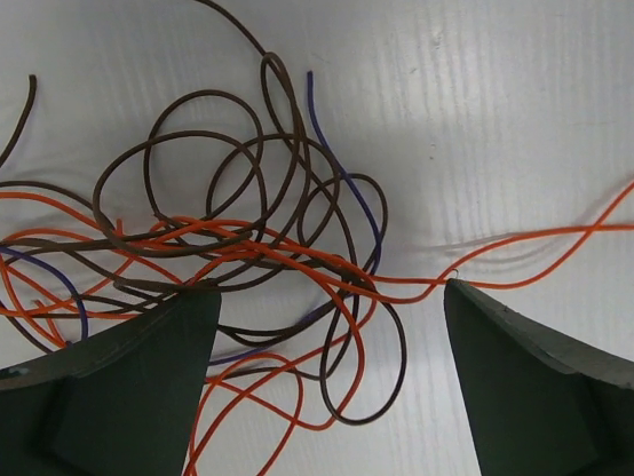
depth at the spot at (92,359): 0.084 m.
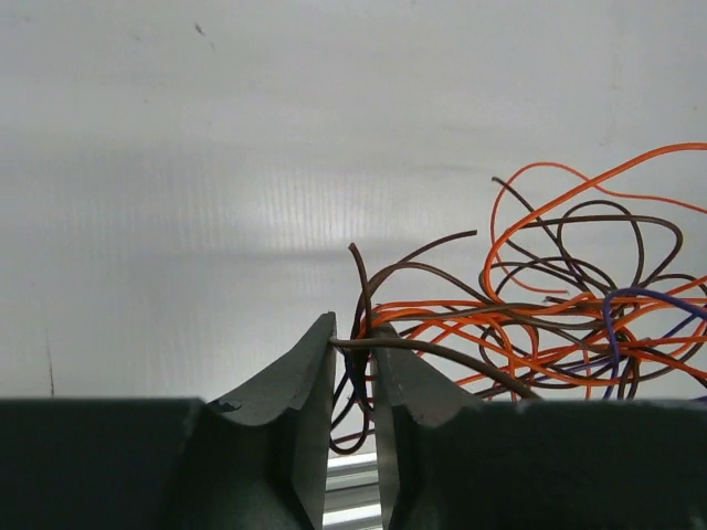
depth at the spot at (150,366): 0.263 m.
